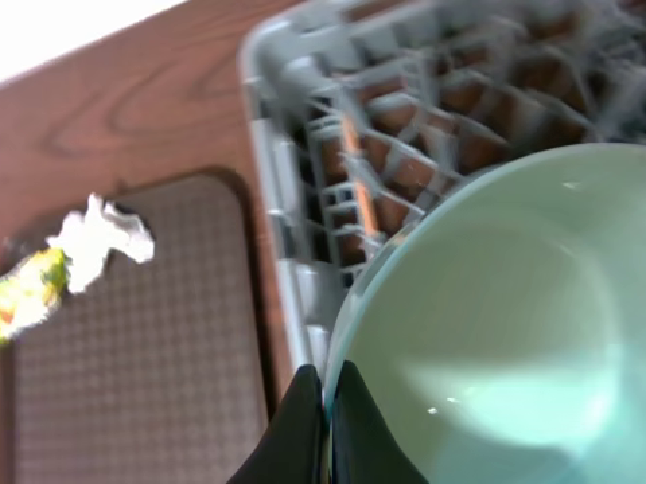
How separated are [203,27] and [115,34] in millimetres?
115

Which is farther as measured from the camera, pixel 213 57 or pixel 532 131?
pixel 213 57

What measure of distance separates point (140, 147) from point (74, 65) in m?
0.15

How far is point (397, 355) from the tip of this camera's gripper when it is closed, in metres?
0.04

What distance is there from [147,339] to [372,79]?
30.9 cm

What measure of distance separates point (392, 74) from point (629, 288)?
0.900 feet

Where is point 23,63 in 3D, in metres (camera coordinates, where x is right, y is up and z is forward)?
(-0.346, 0.206, 0.494)

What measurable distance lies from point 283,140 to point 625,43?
24.2 cm

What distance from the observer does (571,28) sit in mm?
313

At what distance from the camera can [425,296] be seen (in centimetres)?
12.8

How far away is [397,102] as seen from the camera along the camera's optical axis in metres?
0.35

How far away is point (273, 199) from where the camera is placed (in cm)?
27.6

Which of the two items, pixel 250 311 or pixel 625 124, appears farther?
pixel 250 311

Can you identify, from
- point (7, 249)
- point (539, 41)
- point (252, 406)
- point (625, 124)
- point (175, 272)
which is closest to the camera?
point (625, 124)

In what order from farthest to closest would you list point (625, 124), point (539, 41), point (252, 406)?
point (252, 406)
point (539, 41)
point (625, 124)

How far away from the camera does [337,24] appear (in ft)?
1.00

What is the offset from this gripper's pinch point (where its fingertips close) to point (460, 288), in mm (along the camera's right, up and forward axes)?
(42, 21, 36)

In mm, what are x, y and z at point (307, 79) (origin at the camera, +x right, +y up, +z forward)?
(-12, 131, 351)

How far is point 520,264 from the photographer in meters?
0.13

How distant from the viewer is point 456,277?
129mm

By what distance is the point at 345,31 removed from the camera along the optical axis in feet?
1.03

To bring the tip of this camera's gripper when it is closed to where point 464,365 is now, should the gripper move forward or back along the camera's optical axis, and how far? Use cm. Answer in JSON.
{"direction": "forward", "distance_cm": 4.1}

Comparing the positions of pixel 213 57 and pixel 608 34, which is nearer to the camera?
pixel 608 34

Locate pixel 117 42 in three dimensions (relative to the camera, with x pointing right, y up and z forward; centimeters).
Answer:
(-22.5, 21.9, 47.2)

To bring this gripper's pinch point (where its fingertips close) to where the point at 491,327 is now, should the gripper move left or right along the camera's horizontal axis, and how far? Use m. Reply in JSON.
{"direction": "right", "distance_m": 0.053}

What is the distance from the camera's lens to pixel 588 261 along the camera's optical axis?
13.2 centimetres

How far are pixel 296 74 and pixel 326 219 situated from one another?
0.381 ft
